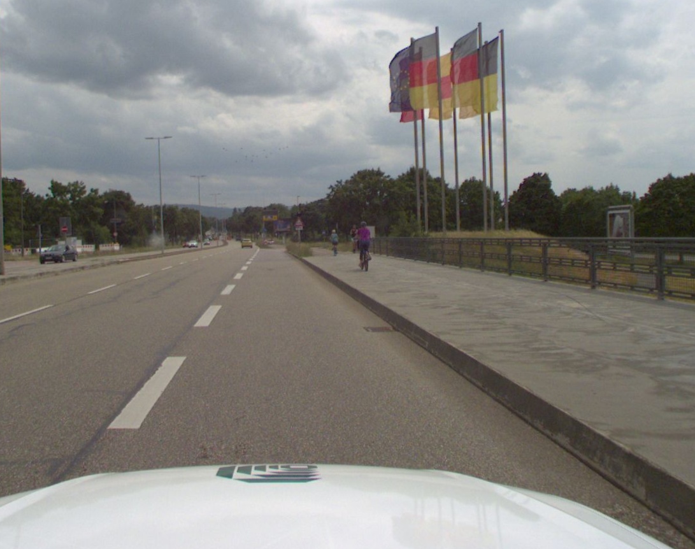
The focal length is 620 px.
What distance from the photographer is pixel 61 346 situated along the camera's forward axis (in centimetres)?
838

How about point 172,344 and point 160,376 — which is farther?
point 172,344

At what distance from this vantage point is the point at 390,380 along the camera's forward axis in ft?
22.2

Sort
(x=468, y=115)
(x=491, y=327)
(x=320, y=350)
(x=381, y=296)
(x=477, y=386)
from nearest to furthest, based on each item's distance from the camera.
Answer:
(x=477, y=386) → (x=320, y=350) → (x=491, y=327) → (x=381, y=296) → (x=468, y=115)

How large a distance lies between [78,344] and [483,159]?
2042 inches

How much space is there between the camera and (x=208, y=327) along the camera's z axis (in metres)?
10.5

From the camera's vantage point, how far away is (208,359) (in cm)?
772

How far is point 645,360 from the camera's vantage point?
668 centimetres

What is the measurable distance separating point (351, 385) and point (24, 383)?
3.44 meters

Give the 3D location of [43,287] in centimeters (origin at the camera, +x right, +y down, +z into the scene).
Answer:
(-916, 41, 1749)

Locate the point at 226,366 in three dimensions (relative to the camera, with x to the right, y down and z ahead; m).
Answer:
(-1.48, 1.08, 7.32)

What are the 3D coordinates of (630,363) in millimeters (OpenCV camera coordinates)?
(2683, 832, 6576)

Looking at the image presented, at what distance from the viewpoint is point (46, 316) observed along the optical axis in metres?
11.4

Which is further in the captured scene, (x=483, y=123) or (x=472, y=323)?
(x=483, y=123)

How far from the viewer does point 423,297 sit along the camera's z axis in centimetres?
1301

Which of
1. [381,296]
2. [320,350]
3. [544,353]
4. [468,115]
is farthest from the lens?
[468,115]

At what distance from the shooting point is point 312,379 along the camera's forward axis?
22.1 feet

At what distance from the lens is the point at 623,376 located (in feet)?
19.9

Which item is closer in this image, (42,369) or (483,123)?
(42,369)

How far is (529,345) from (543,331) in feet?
4.05

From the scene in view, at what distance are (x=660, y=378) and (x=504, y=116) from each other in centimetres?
5626

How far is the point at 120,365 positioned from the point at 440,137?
52.5 meters

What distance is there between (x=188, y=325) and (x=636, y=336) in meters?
6.71
